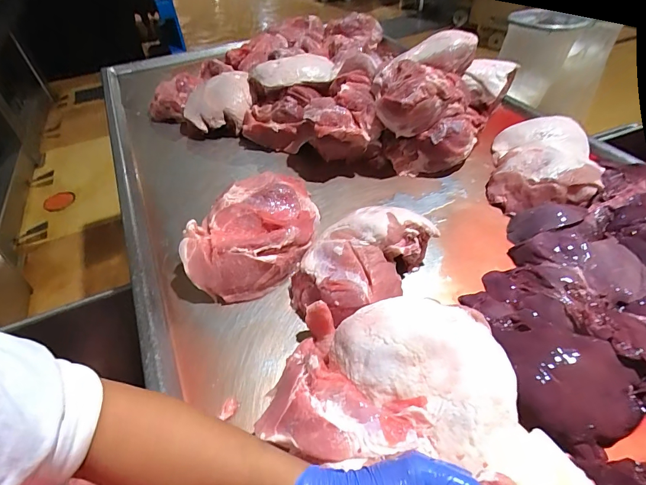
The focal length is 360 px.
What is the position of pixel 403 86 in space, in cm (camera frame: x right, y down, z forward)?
(17.5, -33.7, 78.3)

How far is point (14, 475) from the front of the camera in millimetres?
244

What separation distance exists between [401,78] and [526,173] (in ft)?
1.108

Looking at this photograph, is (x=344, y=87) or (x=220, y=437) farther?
(x=344, y=87)

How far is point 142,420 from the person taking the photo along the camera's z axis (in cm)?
31.7

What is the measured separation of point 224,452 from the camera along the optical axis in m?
0.304

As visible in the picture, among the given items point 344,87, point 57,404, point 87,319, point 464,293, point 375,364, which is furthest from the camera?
point 87,319

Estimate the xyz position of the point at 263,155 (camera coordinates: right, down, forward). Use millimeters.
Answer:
(-158, -232, 962)

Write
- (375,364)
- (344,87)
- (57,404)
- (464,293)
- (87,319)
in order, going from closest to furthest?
(57,404), (375,364), (464,293), (344,87), (87,319)

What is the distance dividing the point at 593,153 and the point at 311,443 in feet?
3.009

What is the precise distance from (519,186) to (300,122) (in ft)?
1.728

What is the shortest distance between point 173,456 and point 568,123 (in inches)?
38.89

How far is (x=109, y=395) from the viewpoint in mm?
329

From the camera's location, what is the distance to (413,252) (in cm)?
63.7

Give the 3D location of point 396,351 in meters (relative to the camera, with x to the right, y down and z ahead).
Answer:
(0.094, 0.139, 0.464)

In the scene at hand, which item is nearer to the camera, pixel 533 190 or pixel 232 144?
pixel 533 190

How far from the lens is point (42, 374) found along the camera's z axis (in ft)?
0.891

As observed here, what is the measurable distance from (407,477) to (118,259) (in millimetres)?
1936

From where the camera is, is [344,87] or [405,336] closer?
[405,336]

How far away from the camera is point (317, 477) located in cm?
29.2

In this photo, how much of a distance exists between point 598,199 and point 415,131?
0.392 metres

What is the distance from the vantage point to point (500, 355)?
1.491 ft

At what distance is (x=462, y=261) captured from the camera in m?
0.687
